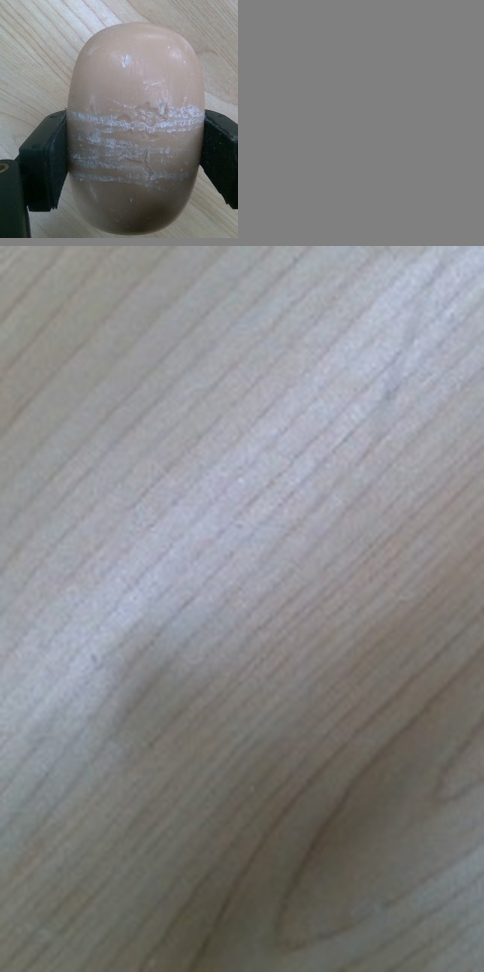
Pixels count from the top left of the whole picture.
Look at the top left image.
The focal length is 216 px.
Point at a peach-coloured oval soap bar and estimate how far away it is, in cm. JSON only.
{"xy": [135, 89], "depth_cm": 6.9}
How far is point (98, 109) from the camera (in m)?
0.070
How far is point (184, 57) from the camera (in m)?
0.074
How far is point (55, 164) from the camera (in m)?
0.071
